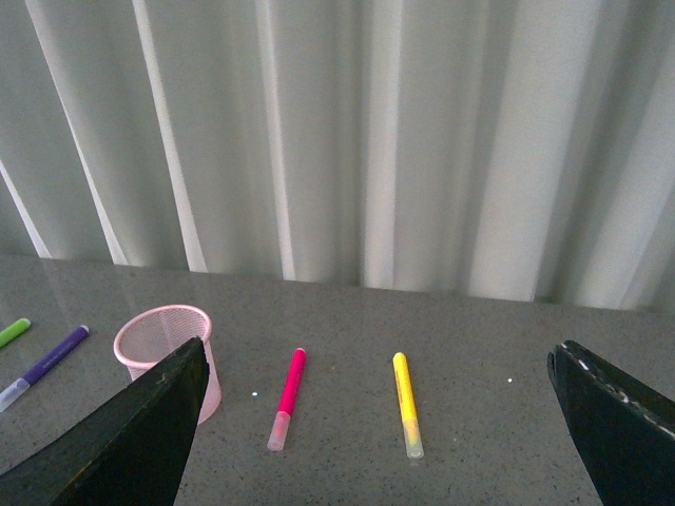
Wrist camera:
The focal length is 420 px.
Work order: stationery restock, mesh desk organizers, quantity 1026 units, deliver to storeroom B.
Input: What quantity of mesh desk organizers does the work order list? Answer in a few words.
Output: 1026 units
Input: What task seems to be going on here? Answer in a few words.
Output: Putting pens into a holder
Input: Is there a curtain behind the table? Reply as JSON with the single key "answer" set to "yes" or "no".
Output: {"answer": "yes"}
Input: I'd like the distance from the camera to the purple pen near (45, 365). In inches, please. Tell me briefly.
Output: Roughly 19.9 inches from the viewpoint.
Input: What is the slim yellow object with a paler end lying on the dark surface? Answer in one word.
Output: Marker
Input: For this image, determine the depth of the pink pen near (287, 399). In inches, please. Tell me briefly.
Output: 17.9 inches from the camera.
